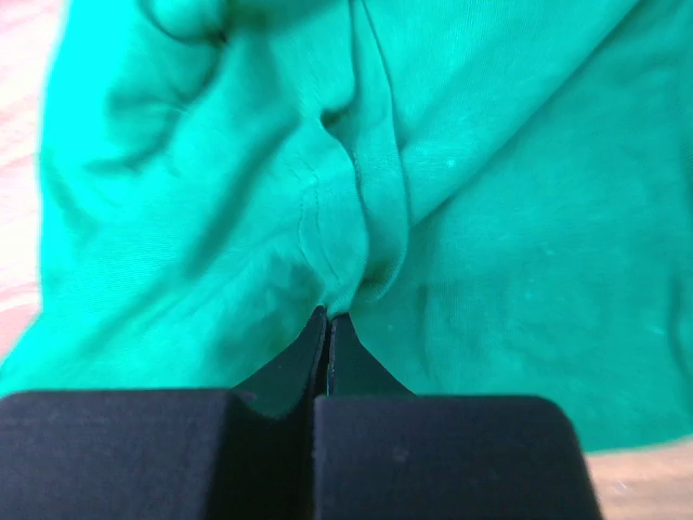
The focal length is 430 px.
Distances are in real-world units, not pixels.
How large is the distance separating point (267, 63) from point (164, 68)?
36 mm

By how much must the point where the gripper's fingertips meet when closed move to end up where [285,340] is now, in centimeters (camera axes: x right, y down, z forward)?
(-1.7, 0.8, 0.3)

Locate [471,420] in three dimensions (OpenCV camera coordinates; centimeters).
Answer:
(0.9, 1.2, 3.2)

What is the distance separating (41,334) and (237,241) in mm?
81

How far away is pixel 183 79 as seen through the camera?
5.94 inches

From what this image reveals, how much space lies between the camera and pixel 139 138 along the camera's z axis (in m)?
0.159

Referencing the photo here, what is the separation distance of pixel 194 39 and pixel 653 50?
0.148 metres

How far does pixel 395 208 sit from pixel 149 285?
3.55 inches

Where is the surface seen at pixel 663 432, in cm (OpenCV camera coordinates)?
(10.8, 5.8, 14.4)

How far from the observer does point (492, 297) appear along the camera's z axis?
0.152 metres

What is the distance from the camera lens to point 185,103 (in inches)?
6.12

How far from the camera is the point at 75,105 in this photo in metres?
0.162

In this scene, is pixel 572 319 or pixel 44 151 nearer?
pixel 572 319

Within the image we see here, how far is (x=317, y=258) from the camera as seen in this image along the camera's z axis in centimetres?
14.6

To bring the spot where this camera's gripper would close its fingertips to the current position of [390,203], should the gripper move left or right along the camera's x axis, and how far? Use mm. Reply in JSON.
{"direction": "right", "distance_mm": 20}

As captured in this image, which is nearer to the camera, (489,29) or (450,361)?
(489,29)

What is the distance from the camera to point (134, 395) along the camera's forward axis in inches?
1.35

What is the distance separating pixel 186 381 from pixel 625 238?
0.158m

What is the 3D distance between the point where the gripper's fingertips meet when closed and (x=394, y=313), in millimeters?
24

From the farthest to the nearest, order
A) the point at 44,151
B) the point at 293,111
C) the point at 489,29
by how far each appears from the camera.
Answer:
the point at 44,151 → the point at 293,111 → the point at 489,29

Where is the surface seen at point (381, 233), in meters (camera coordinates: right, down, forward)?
(0.011, -0.011, 0.144)

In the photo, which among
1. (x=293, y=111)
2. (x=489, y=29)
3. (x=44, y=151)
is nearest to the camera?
(x=489, y=29)

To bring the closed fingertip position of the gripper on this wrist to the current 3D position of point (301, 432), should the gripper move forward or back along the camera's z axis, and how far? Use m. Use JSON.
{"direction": "back", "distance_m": 0.105}

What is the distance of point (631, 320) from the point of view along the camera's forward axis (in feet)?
0.466

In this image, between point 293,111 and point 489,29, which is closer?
point 489,29

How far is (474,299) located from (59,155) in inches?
6.93

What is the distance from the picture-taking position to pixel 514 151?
0.143 meters
